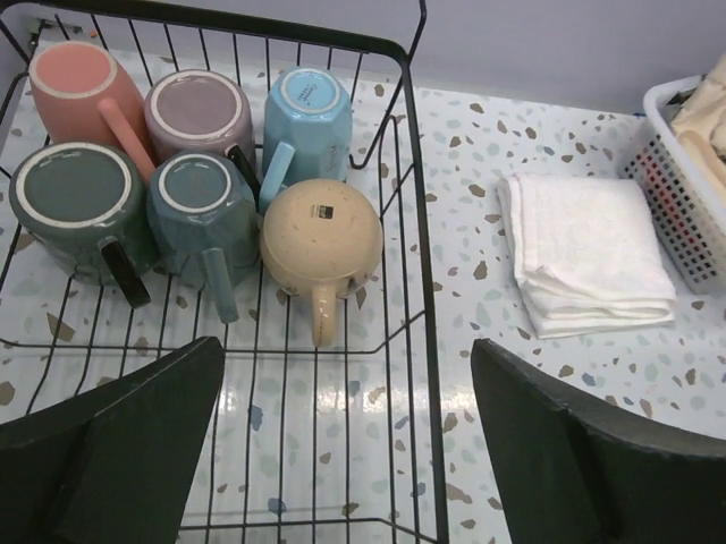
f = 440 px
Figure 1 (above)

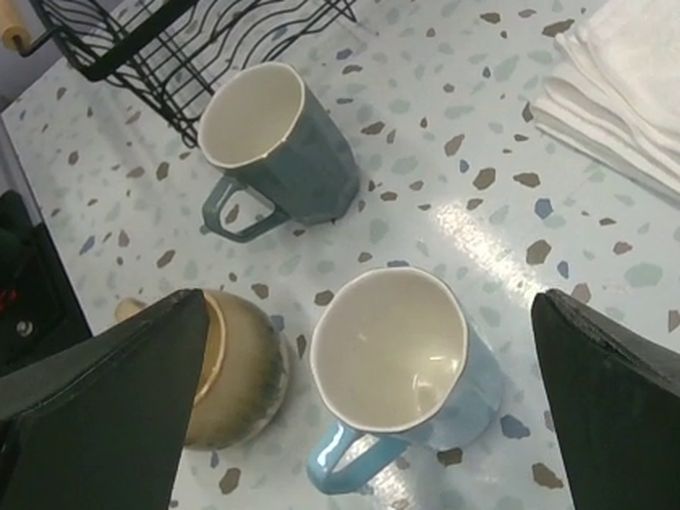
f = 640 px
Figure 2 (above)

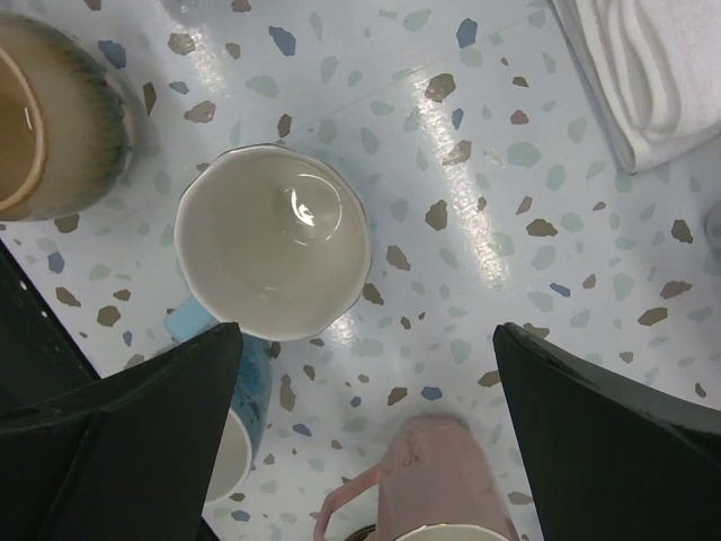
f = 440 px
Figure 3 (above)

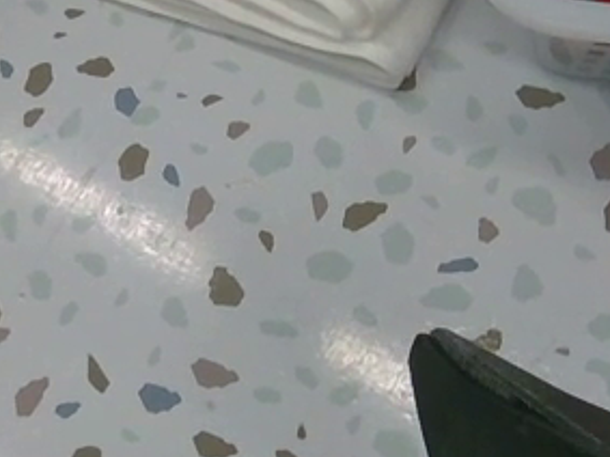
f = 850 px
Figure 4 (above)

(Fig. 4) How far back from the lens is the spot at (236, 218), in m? 0.389 m
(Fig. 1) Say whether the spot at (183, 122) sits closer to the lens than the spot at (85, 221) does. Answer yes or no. no
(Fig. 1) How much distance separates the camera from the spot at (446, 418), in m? 0.410 m
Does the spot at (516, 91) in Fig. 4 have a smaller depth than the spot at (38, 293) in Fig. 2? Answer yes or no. yes
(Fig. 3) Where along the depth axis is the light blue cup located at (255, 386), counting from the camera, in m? 0.249 m
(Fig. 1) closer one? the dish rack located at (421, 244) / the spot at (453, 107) the dish rack located at (421, 244)
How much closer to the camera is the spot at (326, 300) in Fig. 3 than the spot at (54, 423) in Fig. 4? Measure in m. 0.167 m
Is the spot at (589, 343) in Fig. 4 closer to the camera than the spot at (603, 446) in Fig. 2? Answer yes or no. no
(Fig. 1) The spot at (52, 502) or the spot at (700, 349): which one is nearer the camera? the spot at (52, 502)
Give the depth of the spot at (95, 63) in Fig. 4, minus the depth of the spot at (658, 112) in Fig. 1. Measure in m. -0.066 m
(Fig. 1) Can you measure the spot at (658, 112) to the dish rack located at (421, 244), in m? 0.374 m
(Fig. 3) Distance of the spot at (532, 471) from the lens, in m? 0.115 m
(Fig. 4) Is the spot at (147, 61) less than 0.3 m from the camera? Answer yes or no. no
